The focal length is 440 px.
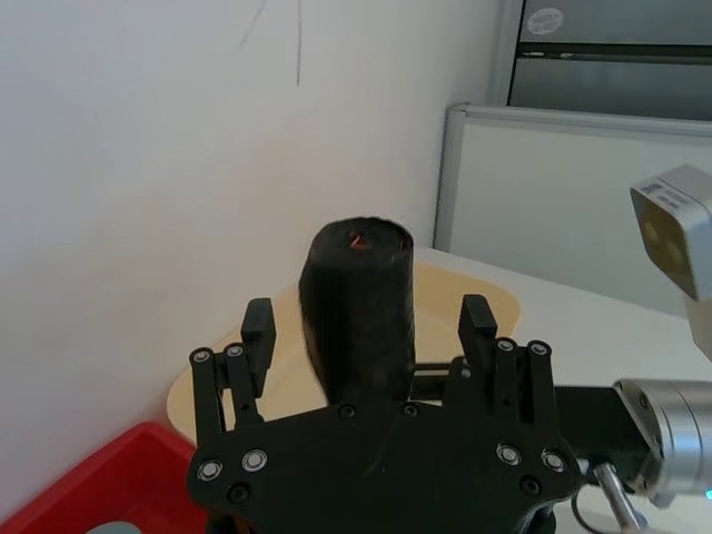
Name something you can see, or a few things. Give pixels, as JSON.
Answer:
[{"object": "bag", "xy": [356, 306]}]

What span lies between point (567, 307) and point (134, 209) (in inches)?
24.63

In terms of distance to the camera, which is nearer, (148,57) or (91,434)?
(148,57)

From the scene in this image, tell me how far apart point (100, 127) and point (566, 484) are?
0.329m

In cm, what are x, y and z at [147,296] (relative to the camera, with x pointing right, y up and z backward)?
(-17.6, -2.3, -36.9)

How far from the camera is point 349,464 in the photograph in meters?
0.098

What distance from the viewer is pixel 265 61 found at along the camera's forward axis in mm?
409

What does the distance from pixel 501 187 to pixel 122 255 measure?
0.742m

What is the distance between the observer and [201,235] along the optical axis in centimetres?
40.4

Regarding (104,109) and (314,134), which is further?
(314,134)

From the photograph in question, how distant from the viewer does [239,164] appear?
41.9cm

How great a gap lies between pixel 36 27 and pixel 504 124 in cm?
77.1

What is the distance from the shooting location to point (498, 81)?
3.586ft

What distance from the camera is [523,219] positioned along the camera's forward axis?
2.913ft

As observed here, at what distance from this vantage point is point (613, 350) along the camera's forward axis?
595 millimetres

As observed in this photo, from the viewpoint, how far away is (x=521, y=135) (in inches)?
32.92

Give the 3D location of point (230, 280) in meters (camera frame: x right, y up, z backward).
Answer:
(-0.129, -0.013, -0.455)

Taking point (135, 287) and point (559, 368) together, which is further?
point (559, 368)
